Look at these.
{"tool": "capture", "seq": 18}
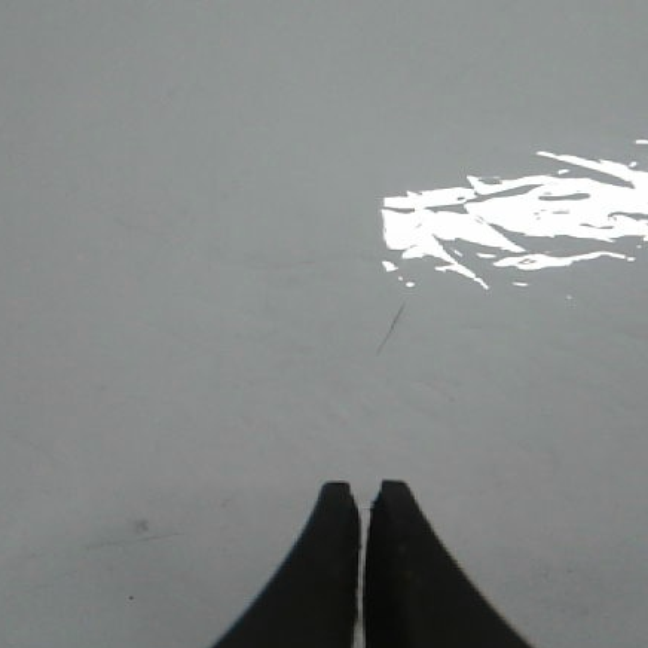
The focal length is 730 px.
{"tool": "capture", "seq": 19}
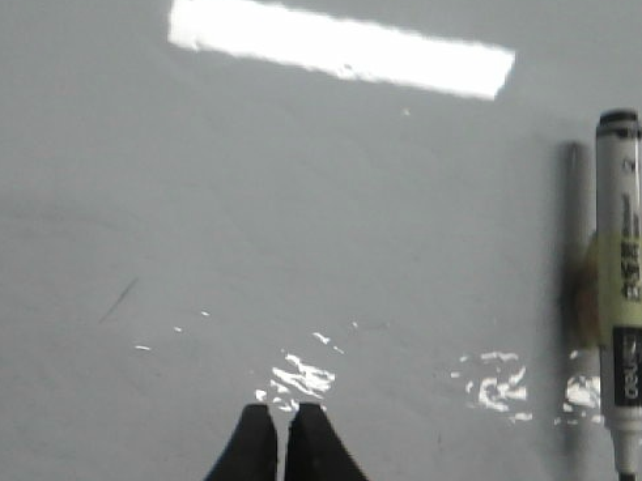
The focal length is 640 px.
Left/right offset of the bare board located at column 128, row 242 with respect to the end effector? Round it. left 2 inches
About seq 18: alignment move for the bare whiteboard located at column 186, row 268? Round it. left 2 inches, up 0 inches
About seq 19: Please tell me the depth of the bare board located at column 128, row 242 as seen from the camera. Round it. 8 inches
